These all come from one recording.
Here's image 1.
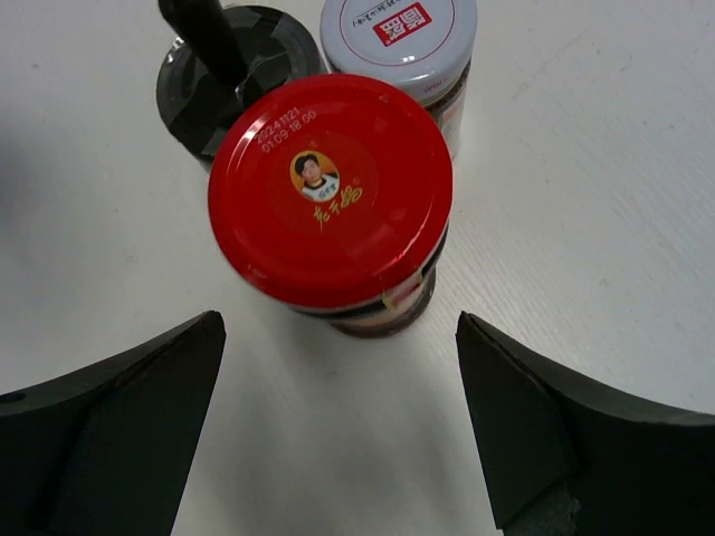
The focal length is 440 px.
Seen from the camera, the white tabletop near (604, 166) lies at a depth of 23.9 cm.
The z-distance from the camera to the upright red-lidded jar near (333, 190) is 11.3 cm.
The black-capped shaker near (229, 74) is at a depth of 14.5 cm.
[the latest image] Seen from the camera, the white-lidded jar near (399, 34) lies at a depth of 16.4 cm.
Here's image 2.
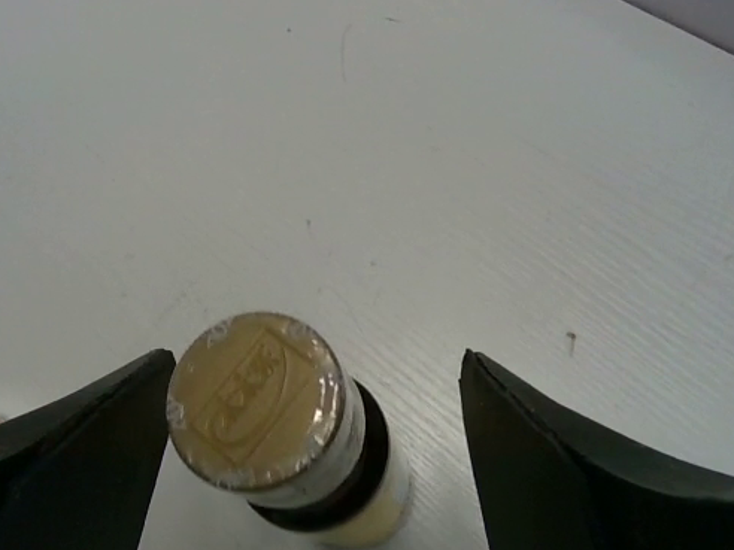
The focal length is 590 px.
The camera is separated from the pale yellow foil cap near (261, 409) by 8.4 cm.
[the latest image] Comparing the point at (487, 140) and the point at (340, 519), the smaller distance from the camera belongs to the point at (340, 519).
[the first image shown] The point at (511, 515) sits 10.0 cm from the camera.
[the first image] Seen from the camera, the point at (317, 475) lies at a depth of 22.5 cm.
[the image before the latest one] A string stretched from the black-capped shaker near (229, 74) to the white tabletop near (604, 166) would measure 20.2 cm.
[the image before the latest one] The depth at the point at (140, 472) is 9.4 cm.
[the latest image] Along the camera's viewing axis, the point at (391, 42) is 31.4 cm out.
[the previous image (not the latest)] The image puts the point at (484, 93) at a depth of 25.7 cm.
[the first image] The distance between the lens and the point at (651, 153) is 23.7 cm.
